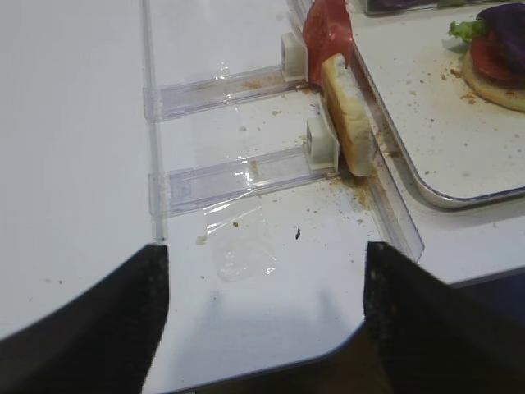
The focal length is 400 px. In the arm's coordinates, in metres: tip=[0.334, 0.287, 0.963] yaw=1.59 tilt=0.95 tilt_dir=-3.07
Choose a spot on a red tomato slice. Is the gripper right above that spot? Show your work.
Red tomato slice: at (326, 32)
Going straight down, the gripper lands at: (281, 359)
Offset right in the picture ≈ 0.048 m
Offset up in the picture ≈ 0.238 m
Picture right, in the arm's axes = (cos(yaw), sin(yaw)) = (cos(1.59), sin(1.59)) = (-0.019, 1.000)
Picture up, in the arm's axes = (-sin(yaw), cos(yaw)) = (-1.000, -0.019)
Move = offset right × picture right + offset up × picture up = 0.048 × (-0.019, 1.000) + 0.238 × (-1.000, -0.019) = (-0.239, 0.043) m
Goal = tip + move = (0.334, 0.287) + (-0.239, 0.043) = (0.095, 0.330) m
Length of the move = √((-0.239)² + 0.043²) = 0.243 m
Lined up (within 0.02 m)? 0.243 ≥ 0.02, so no
